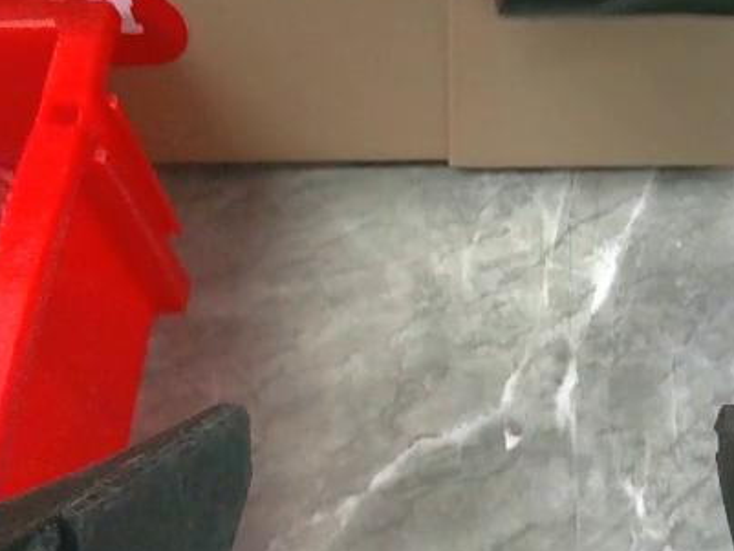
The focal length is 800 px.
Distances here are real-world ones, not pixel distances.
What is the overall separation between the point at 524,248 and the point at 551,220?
0.014 m

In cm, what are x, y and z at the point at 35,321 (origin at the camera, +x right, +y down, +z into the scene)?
(-5.8, 0.8, 15.3)

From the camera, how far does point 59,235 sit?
162 mm

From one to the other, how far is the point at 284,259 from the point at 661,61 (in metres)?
0.122

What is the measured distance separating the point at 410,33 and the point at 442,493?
0.116 meters

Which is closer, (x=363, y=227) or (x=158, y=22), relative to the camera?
(x=158, y=22)

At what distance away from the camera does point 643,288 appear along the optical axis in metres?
0.230

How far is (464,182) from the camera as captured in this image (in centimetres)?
25.7

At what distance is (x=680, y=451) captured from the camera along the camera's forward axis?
0.661 feet

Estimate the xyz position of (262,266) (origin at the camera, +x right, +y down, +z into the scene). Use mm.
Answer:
(-30, -2, 245)

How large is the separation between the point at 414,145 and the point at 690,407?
0.366 feet

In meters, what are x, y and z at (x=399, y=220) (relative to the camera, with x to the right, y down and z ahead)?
(0.011, -0.017, 0.250)

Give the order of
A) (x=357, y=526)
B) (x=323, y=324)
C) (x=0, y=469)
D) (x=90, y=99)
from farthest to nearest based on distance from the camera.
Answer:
(x=323, y=324) > (x=357, y=526) > (x=90, y=99) > (x=0, y=469)

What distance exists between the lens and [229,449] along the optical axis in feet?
0.472

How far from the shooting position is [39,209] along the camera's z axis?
0.529 feet

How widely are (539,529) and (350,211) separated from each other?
0.372ft

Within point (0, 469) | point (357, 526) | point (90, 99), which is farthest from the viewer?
point (357, 526)

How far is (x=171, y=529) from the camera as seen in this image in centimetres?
12.0

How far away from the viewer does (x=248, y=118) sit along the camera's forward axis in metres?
0.235

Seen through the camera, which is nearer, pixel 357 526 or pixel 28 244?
pixel 28 244

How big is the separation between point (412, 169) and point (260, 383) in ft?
0.279

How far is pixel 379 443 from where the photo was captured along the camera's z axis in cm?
21.2

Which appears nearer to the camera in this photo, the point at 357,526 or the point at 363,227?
the point at 357,526
